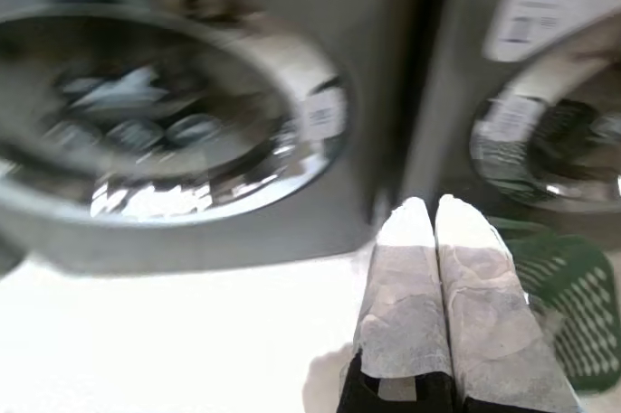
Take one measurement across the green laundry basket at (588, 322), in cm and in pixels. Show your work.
True size: about 29.0 cm
Opposite edges: (541, 225), (618, 381)
Size in pixels = sqrt((618 - 541)^2 + (381 - 225)^2) = 174 px
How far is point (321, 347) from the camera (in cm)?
125.0
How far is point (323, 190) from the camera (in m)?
0.992
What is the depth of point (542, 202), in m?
1.025
